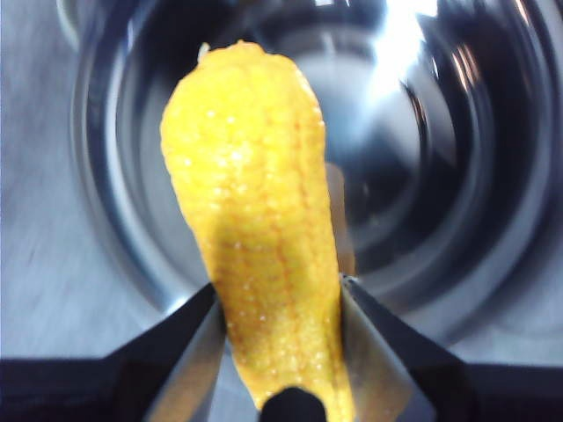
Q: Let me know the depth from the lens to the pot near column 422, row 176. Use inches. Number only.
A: 10.5
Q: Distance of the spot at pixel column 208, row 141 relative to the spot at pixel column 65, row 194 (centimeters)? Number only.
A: 29.9
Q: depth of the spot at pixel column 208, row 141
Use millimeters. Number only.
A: 95
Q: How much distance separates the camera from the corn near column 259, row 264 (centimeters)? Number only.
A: 10.6
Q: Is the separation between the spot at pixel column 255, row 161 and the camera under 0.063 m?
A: No
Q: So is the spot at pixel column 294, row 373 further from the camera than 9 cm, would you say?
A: Yes
